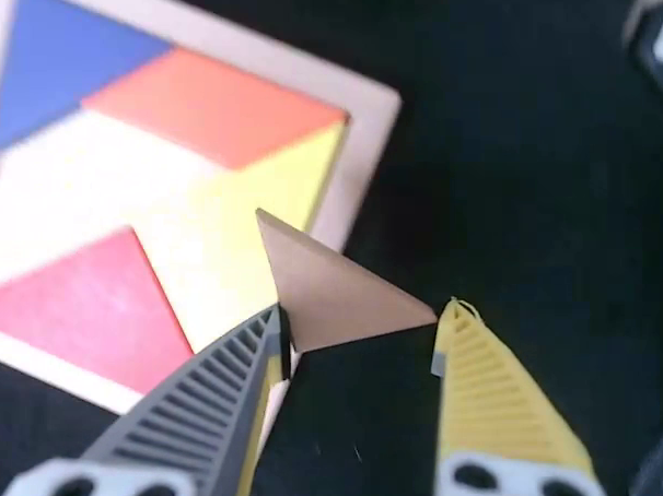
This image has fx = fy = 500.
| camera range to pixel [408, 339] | 15.3 cm |
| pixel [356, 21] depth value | 13.8 cm |
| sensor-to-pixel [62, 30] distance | 14.3 cm |
